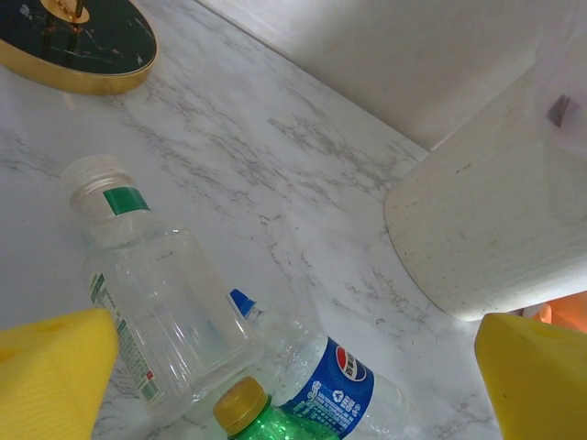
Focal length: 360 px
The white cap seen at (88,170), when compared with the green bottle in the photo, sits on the left.
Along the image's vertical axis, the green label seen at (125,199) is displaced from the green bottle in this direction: up.
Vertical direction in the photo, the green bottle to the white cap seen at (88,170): up.
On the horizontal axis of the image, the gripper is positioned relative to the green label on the right.
